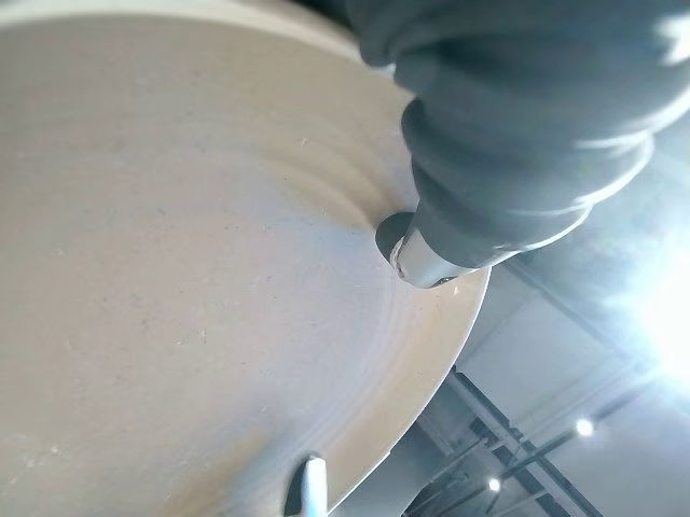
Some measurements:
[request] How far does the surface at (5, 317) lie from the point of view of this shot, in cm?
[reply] Approximately 9.7 centimeters.
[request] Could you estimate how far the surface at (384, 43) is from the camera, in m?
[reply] It's about 0.064 meters away.
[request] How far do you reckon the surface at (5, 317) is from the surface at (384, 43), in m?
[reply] Best guess: 0.124 meters.
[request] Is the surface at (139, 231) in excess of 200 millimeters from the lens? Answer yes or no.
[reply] No
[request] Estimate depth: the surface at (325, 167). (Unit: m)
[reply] About 0.118 meters from the camera.
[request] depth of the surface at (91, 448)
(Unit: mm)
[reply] 130 millimeters, roughly.
